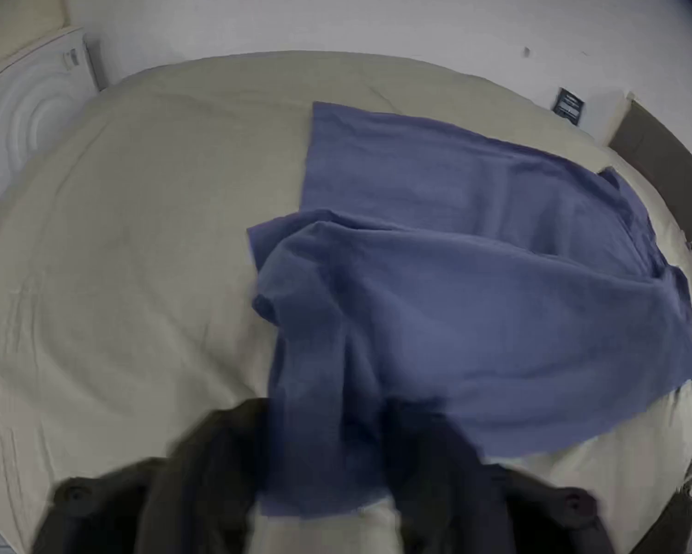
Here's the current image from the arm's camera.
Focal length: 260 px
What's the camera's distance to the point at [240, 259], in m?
about 0.143 m
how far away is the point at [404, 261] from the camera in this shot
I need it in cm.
about 14.7 cm
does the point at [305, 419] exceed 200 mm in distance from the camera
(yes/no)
no
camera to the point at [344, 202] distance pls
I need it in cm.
about 17.2 cm
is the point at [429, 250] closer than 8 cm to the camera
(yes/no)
no
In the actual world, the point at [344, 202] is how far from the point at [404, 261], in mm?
about 58 mm
